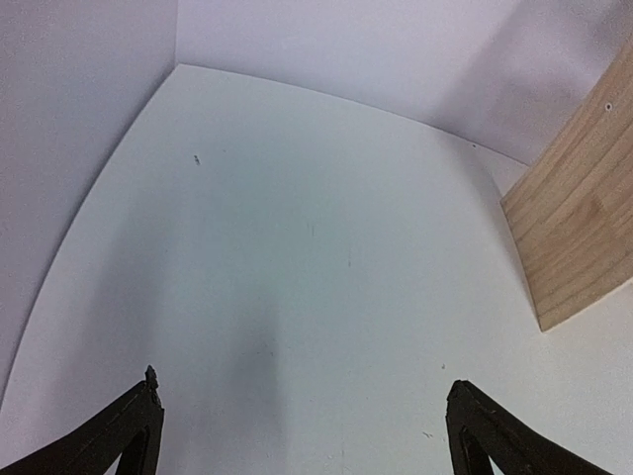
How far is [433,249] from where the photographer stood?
337mm

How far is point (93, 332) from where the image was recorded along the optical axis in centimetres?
20.6

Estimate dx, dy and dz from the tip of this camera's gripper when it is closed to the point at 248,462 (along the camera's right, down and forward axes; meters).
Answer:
(-0.039, 0.100, 0.092)

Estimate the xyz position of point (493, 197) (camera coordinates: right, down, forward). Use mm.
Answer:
(263, -49, 427)

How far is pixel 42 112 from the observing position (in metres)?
0.180

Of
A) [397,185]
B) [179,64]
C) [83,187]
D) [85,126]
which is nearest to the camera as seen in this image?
[85,126]

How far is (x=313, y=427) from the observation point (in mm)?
210

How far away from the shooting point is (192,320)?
23.4 cm

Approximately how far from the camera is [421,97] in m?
0.479

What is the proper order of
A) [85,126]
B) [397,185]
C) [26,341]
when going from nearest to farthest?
1. [26,341]
2. [85,126]
3. [397,185]

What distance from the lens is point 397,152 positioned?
421mm

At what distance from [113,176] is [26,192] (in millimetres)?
109

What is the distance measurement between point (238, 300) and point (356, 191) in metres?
0.176

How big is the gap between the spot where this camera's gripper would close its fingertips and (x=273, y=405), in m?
0.140

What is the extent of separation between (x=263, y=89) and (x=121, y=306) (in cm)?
33.6

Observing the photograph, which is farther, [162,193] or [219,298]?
[162,193]

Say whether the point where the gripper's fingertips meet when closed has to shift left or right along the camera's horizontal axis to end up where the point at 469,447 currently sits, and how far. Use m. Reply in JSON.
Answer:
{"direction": "right", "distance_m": 0.048}

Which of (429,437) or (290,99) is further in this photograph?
(290,99)

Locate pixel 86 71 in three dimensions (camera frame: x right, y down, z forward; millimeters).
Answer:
(-189, -137, 223)

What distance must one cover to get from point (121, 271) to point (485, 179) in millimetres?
473

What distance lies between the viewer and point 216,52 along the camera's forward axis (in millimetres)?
435

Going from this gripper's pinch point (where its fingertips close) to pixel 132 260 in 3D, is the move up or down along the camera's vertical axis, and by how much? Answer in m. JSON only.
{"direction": "up", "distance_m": 0.030}

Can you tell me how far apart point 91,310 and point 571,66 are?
70.3 cm

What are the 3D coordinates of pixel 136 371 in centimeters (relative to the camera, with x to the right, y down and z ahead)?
(-11.9, 9.7, 20.1)

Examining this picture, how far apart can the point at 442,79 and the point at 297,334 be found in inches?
16.79

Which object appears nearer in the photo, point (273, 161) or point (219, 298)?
point (219, 298)

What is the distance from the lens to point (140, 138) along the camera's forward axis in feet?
1.070
